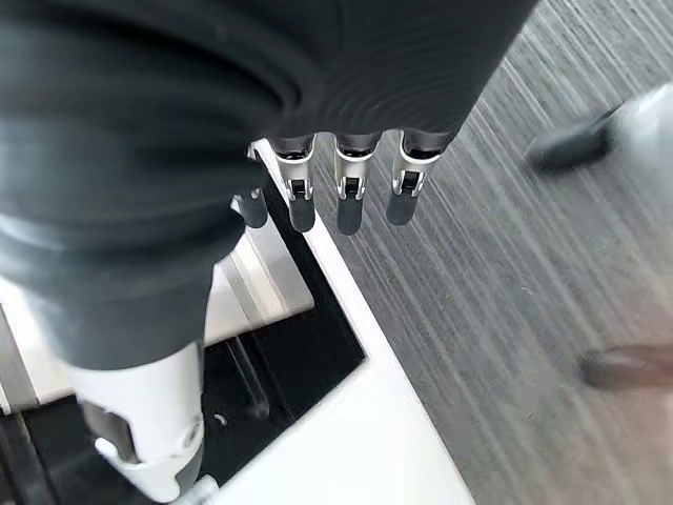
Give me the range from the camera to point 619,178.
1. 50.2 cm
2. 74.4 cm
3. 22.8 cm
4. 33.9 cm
1

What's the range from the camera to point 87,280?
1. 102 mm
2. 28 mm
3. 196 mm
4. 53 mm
4

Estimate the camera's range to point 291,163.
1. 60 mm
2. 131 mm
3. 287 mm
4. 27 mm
2

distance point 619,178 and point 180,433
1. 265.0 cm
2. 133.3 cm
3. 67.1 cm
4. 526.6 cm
3

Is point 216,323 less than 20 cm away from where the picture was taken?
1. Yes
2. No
2

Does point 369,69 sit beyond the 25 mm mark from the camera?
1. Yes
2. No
1

